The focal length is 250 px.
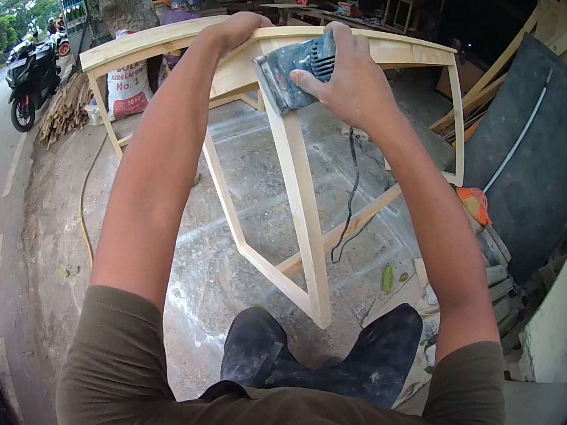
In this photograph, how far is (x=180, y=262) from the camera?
1.000 m

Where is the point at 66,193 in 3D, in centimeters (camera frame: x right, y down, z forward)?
(-136.5, -11.6, 112.8)

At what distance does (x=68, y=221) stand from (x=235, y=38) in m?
1.370

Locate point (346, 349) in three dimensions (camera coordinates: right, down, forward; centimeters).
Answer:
(26.5, 54.2, 86.5)

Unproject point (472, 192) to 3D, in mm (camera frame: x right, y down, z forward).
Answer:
(1404, -137, 1433)

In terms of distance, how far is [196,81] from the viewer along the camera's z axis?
26.1 centimetres

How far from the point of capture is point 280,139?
423 millimetres

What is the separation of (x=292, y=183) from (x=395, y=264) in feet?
2.981

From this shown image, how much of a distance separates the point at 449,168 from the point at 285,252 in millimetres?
1675

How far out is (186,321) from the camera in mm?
855

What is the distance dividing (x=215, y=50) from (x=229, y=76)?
0.185m

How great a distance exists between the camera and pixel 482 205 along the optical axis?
134.4 cm

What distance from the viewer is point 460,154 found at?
1.049 m

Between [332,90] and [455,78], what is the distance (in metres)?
1.146

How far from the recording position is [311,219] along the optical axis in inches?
19.28

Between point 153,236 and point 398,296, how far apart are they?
1.113 m

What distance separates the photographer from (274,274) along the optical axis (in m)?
0.835

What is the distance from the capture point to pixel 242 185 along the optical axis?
132.1cm
